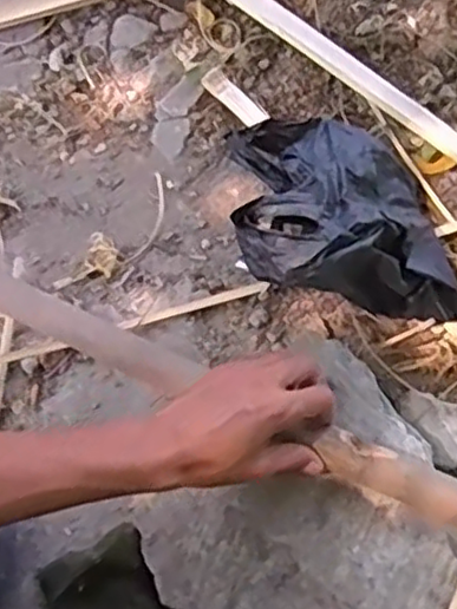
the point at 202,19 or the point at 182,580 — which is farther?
the point at 202,19

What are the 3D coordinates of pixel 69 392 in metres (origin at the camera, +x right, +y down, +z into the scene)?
(-0.151, 0.082, 0.762)

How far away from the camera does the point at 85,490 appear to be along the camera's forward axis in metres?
0.518

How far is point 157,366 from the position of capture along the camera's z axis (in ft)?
2.263

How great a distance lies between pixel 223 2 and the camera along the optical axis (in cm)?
82.0

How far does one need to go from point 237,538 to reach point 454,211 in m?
0.385

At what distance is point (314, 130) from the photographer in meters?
0.713

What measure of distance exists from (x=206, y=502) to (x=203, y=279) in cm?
21.9

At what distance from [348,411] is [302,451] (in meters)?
0.059

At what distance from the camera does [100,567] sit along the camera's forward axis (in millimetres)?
667

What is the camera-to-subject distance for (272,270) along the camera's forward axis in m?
0.611

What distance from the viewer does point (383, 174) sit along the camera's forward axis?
720 millimetres

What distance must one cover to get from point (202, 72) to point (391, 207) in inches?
10.12

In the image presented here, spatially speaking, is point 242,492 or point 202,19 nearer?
point 242,492

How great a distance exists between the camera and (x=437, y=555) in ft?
2.060

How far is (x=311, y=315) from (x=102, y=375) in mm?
210

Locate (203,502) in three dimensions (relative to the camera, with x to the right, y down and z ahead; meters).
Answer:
(-0.019, 0.165, 0.666)

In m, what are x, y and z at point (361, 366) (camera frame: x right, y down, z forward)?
(0.120, 0.054, 0.684)

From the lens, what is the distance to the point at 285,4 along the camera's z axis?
80.3cm

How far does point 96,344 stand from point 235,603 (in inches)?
9.85
